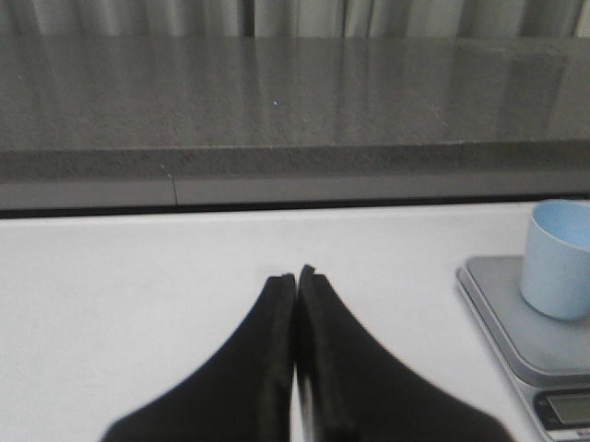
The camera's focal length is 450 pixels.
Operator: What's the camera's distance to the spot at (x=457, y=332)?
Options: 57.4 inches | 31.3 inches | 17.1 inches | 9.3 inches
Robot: 17.1 inches
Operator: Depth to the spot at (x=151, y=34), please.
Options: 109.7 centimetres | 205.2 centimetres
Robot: 109.7 centimetres
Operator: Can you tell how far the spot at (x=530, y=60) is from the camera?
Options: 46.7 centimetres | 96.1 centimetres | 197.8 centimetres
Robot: 96.1 centimetres
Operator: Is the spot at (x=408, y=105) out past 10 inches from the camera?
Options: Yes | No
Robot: Yes
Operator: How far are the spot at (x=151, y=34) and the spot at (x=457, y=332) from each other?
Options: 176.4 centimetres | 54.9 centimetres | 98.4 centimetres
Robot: 98.4 centimetres
